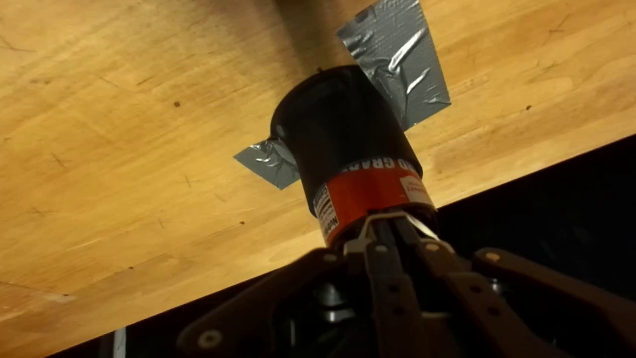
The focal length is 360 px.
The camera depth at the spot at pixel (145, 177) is 286 mm.
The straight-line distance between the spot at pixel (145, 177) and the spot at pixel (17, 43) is 125 mm.
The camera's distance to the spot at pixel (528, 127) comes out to 374 mm.
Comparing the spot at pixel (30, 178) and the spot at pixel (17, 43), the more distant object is the spot at pixel (30, 178).
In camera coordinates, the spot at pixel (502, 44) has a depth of 267 mm.
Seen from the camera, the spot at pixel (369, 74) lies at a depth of 253 mm.
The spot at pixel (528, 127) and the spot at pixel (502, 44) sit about 140 mm from each other.
